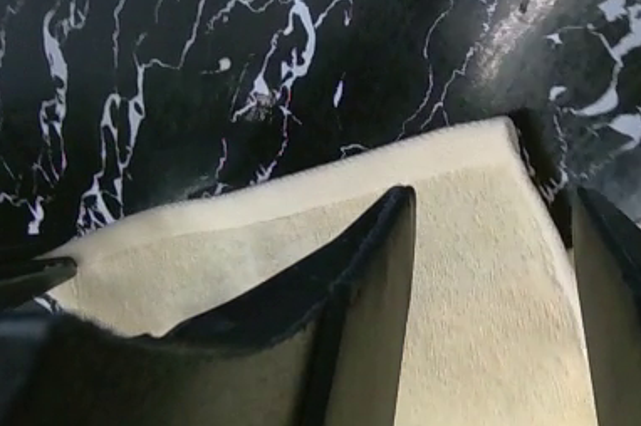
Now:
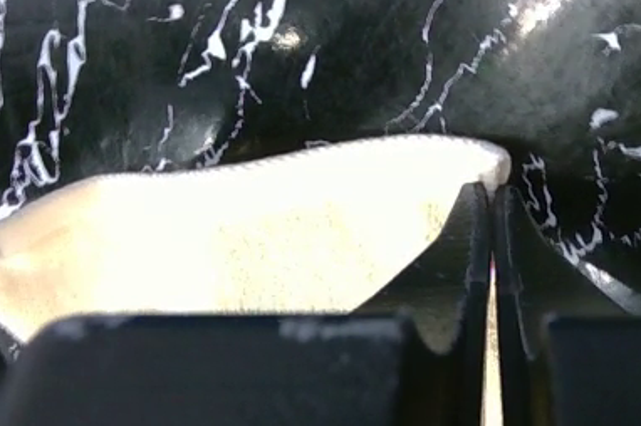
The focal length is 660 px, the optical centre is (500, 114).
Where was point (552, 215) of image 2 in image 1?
[532, 168]
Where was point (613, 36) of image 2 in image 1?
[556, 35]
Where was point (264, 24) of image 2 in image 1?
[299, 63]
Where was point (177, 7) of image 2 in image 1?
[225, 60]
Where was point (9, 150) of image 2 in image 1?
[74, 202]
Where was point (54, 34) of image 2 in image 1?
[114, 97]
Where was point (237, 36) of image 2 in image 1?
[278, 75]
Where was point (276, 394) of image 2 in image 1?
on the gripper
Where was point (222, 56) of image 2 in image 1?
[266, 92]
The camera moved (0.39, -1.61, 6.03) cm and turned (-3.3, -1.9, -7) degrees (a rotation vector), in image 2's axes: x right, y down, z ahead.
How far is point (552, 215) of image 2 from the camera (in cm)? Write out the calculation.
Same point in image 1: (532, 168)
Lens distortion: small
With the camera's turn undone = (532, 168) rotated by (3.3, 1.9, 7) degrees = (549, 135)
Shift in y = 135 - 215 = -80 px
Pixels from centre = 135 - 114 = 21 px
Depth = (focal length × move down - pixels from centre × move ahead) / shift = (660 × (-1.61) - 21 × 6.03) / (-80) = (-1062.6 - 126.63) / (-80) = -1189.23 / (-80) = 14.9 cm
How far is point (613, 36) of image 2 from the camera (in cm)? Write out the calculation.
Same point in image 1: (556, 35)
Lens distortion: small
With the camera's turn undone = (556, 35) rotated by (3.3, 1.9, 7) degrees = (590, 5)
Shift in y = 5 - 36 = -31 px
Pixels from centre = 5 - 114 = -109 px
Depth = (focal length × move down - pixels from centre × move ahead) / shift = (660 × (-1.61) - (-109) × 6.03) / (-31) = (-1062.6 - (-657.27)) / (-31) = -405.33 / (-31) = 13.1 cm
